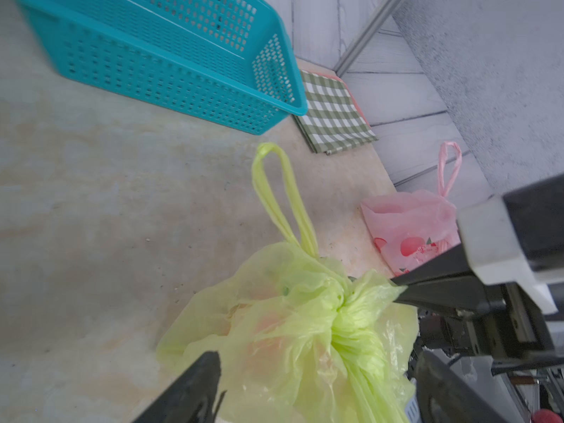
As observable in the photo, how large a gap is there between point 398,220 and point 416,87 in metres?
0.448

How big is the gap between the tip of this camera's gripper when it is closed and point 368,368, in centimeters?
7.4

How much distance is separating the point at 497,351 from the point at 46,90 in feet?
1.650

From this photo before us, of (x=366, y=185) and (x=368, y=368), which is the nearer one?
(x=368, y=368)

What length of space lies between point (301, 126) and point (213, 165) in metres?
0.246

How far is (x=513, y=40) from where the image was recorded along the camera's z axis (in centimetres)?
51.2

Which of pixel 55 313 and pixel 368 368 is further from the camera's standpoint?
pixel 55 313

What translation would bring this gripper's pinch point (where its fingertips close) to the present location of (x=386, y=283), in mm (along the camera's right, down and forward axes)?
(67, -4, 74)

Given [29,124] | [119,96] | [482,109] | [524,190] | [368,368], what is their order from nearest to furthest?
1. [524,190]
2. [368,368]
3. [29,124]
4. [119,96]
5. [482,109]

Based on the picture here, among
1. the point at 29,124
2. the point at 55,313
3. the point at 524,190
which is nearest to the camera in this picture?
the point at 524,190

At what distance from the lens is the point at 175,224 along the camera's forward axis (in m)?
0.319

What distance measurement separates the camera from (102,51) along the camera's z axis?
279mm

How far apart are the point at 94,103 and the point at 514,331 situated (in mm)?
479

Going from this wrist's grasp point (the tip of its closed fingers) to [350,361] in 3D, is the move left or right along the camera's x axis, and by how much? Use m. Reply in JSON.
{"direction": "right", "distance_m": 0.033}

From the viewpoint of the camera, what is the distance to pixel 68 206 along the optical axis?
27.3 centimetres

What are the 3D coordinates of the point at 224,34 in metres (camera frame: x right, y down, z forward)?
(-0.105, -0.318, 0.488)

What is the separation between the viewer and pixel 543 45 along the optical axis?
47.7 cm

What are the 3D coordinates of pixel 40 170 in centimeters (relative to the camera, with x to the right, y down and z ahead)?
(-24.2, -3.9, 27.5)

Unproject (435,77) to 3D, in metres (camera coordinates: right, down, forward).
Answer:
(0.442, -0.358, 0.642)

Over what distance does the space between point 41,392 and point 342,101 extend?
2.539 feet

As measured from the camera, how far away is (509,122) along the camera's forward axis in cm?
54.3

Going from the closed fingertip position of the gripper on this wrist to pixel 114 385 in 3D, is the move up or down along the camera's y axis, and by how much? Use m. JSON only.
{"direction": "down", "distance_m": 0.094}

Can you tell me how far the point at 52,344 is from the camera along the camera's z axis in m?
0.223

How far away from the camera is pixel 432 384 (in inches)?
2.80

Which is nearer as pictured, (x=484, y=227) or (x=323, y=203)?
(x=484, y=227)

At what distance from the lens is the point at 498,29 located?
0.529m

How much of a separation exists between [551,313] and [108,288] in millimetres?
369
